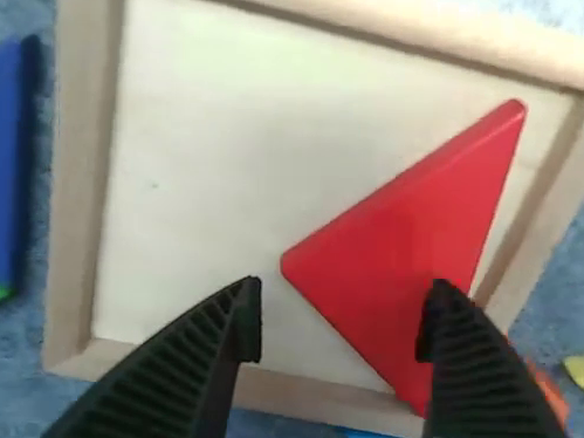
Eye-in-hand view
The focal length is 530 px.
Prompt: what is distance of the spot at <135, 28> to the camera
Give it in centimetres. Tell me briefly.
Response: The spot at <135, 28> is at a depth of 11.2 cm.

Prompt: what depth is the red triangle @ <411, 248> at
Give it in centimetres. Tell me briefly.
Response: The range from the camera to the red triangle @ <411, 248> is 12.9 cm.

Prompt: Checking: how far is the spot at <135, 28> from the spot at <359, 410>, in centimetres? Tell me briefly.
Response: The distance of the spot at <135, 28> from the spot at <359, 410> is about 12.0 cm.

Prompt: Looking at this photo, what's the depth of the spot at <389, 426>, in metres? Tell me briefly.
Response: In camera coordinates, the spot at <389, 426> has a depth of 0.161 m.

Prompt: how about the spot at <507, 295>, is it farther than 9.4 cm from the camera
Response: Yes

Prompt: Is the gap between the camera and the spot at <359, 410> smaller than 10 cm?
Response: No

